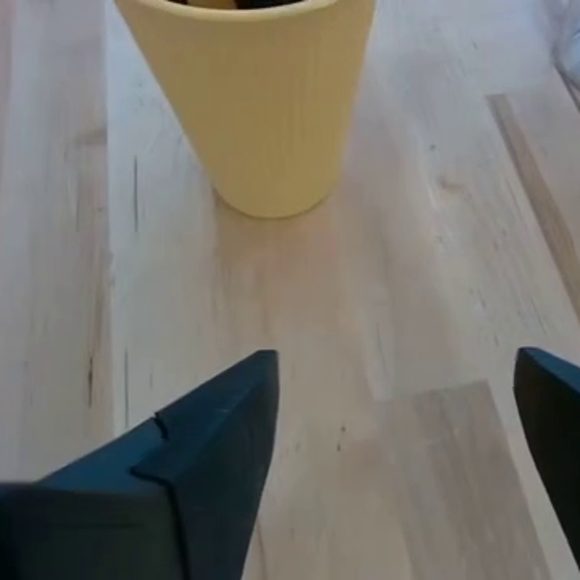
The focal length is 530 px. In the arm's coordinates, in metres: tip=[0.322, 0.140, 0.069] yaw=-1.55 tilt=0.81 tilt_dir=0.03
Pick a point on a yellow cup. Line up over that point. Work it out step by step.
Yellow cup: at (256, 70)
Going straight down, the gripper lands at: (393, 445)
Gap right in the image ≈ -0.037 m
Gap up in the image ≈ 0.079 m
Image right, in the arm's axes = (cos(yaw), sin(yaw)) = (cos(-1.55), sin(-1.55)) = (0.021, -1.000)
Image up, in the arm's axes = (-sin(yaw), cos(yaw)) = (1.000, 0.021)
Move = gap right * image right + gap up * image up = -0.037 * (0.021, -1.000) + 0.079 * (1.000, 0.021) = (0.078, 0.039) m
Target = tip + move = (0.322, 0.140) + (0.078, 0.039) = (0.400, 0.179) m
Distance to move = sqrt(0.078^2 + 0.039^2) = 0.087 m
Lined up before moving (within 0.02 m)? 0.087 >= 0.02, so no
